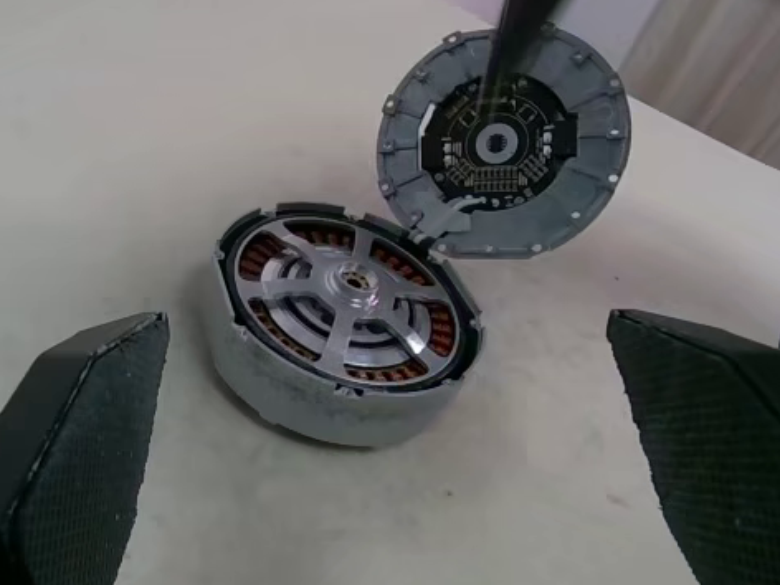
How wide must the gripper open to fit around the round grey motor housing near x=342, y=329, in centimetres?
8.7
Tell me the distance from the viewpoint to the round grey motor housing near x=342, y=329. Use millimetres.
209
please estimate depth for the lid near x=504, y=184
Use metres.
0.241
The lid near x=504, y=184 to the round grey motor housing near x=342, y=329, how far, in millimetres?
86
